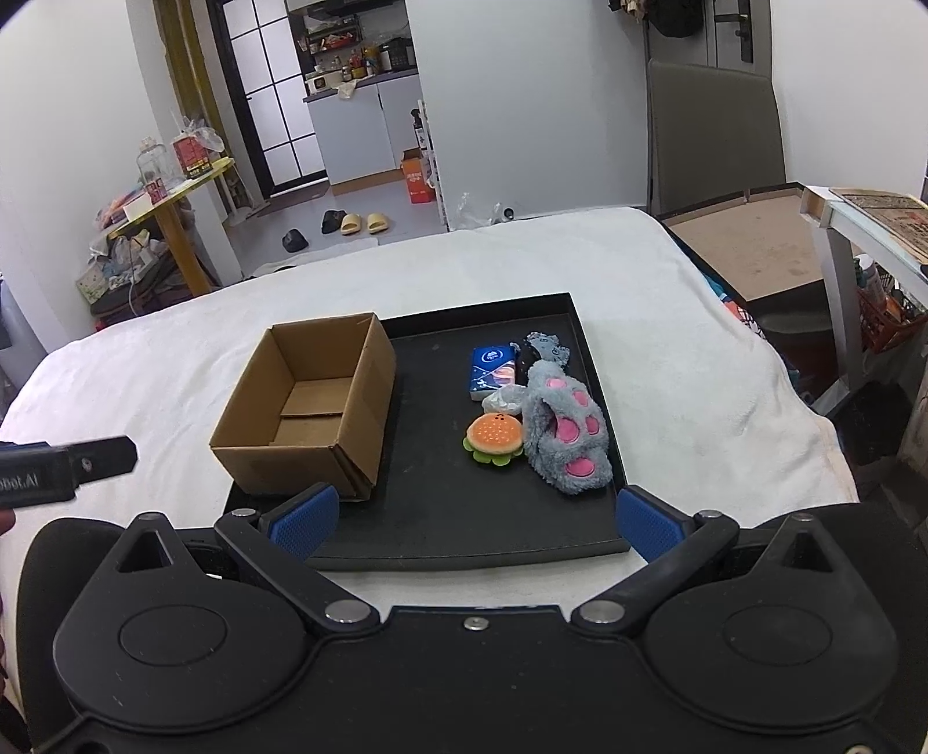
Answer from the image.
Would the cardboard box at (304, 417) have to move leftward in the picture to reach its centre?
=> No.
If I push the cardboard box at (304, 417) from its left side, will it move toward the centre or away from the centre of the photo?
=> Toward the centre.
